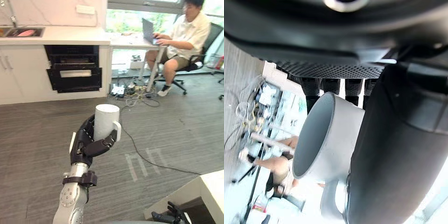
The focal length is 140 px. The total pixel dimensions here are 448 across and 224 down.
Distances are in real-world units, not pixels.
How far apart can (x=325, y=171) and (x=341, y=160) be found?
0.042ft

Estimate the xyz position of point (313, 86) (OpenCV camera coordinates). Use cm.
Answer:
(-2.1, -2.5, 13.7)

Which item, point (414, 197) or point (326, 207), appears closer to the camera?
point (414, 197)

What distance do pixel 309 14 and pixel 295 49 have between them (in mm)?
13

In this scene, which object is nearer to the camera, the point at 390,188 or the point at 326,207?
the point at 390,188

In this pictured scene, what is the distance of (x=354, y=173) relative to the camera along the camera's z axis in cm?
6.4

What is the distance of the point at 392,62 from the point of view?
5.1 cm

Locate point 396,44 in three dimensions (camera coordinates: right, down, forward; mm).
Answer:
(20, -22, 45)

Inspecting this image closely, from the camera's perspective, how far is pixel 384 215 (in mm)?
57

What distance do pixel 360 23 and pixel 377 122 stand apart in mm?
33

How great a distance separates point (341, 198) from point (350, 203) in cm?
2.1

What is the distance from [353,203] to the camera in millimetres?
66

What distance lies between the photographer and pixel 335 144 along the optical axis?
9.0cm

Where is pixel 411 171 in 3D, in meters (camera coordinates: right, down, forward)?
(0.029, 0.022, 0.049)

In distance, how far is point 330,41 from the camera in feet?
0.15

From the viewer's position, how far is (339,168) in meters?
0.09

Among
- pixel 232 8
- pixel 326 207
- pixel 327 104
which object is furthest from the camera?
pixel 327 104

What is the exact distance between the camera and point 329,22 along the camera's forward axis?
0.04 m

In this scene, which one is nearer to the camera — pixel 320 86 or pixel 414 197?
pixel 414 197

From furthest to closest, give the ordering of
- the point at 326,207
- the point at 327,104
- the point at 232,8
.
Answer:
the point at 327,104
the point at 326,207
the point at 232,8

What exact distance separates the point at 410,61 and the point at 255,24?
5.0cm

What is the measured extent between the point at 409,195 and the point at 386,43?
0.190ft

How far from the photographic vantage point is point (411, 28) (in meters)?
0.04
